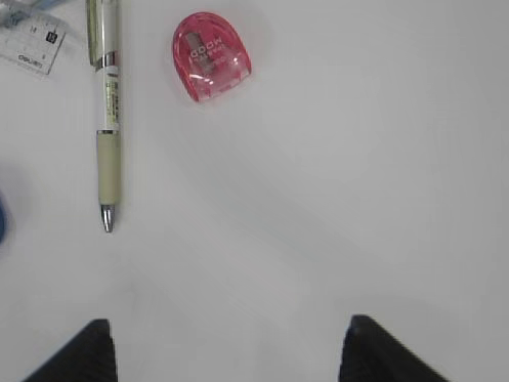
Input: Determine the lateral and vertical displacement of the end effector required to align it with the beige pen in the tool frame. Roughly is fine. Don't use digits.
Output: left: two inches / up: zero inches
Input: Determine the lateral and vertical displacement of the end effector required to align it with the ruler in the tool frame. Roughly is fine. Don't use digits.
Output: left: four inches / up: two inches
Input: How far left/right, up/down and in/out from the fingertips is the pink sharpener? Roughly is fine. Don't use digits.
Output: left: zero inches / up: two inches / forward: seven inches
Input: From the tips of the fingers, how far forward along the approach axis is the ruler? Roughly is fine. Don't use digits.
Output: seven inches
